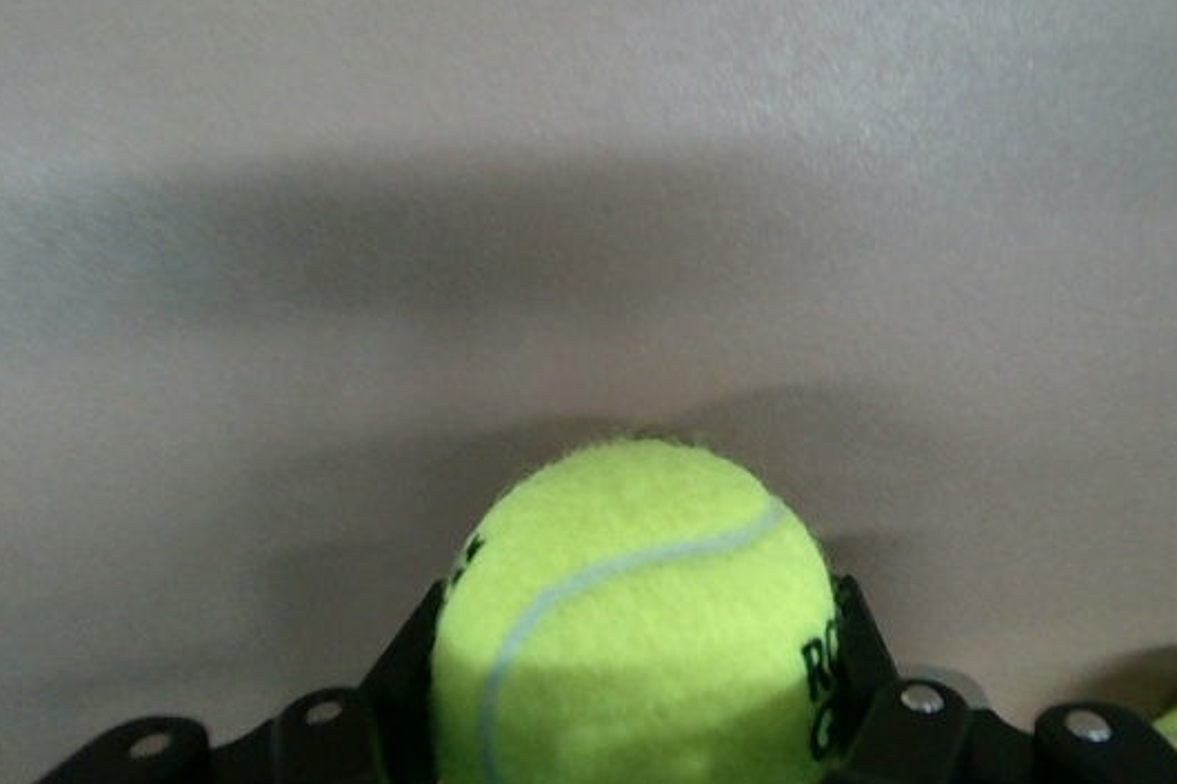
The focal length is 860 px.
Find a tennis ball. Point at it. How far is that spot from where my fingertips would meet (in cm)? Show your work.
Where the fingertips would meet: pixel (645, 616), depth ≈ 16.4 cm
Tennis ball: pixel (636, 654), depth ≈ 11.6 cm
Ahead = object depth - fingertip depth = 11.6 - 16.4 = -4.8 cm
Right of the fingertips ≈ 0.2 cm
Down from the fingertips ≈ -1.2 cm
Total distance = √(ahead² + right² + down²) = √((-4.8)² + 0.2² + (-1.2)²) = 5.0 cm
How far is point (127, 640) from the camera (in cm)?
16.6
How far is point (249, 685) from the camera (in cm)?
16.8
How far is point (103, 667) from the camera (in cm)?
16.7
